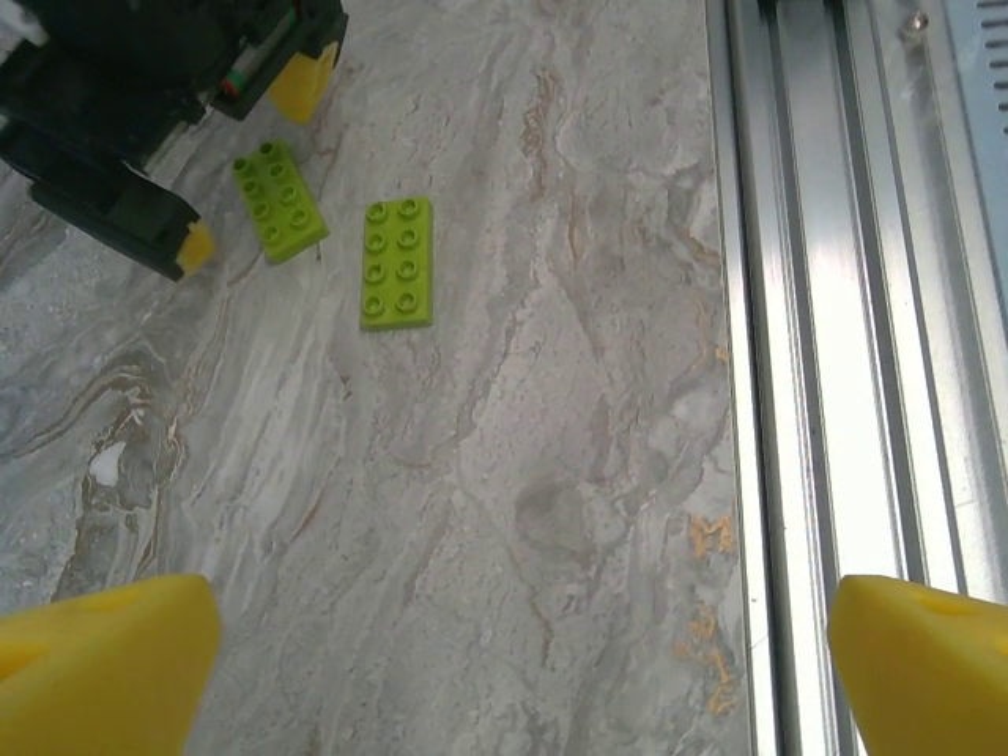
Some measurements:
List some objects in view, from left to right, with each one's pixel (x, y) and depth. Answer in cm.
- green lego brick: [287, 219], 30.7 cm
- green lego brick: [397, 266], 28.1 cm
- metal rail: [870, 348], 24.7 cm

